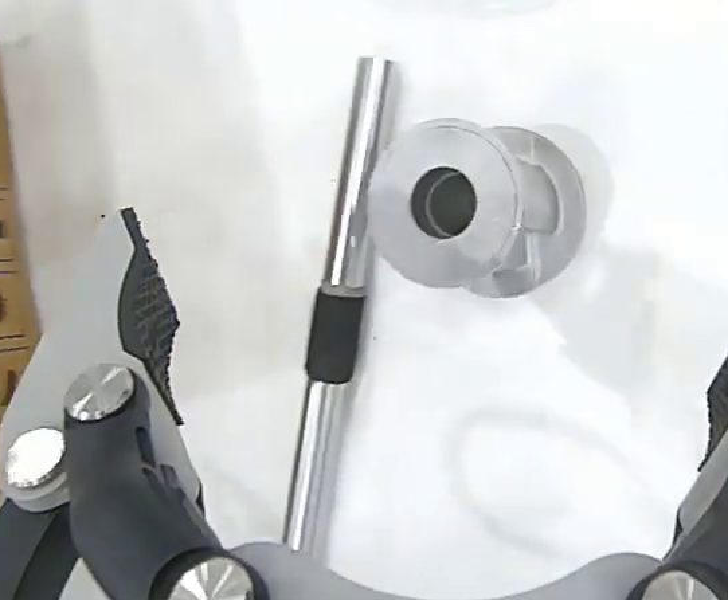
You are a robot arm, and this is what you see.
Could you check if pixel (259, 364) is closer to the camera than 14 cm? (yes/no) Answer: No
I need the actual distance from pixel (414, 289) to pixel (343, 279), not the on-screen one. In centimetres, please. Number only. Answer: 2.6
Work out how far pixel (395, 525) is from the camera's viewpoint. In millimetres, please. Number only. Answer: 256
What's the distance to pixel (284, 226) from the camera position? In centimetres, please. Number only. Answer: 27.0
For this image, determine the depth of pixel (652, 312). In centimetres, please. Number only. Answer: 20.2
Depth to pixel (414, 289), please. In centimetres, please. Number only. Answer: 24.4
